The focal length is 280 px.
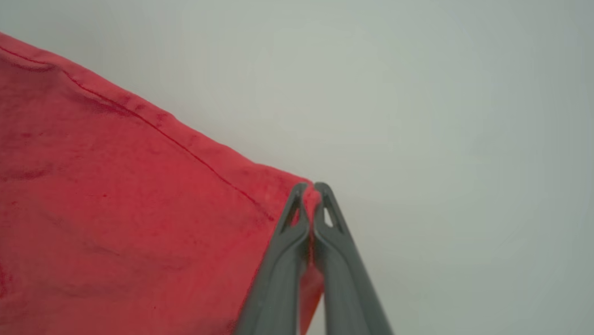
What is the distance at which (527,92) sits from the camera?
6.74 inches

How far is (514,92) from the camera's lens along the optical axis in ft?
0.565

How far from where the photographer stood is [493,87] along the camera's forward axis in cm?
17.4

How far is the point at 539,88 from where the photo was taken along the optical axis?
171 millimetres

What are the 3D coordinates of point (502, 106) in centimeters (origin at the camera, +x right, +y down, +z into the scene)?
(13.3, -4.0, 17.3)

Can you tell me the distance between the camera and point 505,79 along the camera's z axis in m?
0.173

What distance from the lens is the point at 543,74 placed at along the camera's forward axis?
170 mm

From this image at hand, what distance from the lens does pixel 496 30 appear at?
0.174 metres

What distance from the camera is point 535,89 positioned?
6.73 inches

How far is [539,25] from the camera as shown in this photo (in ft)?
0.561
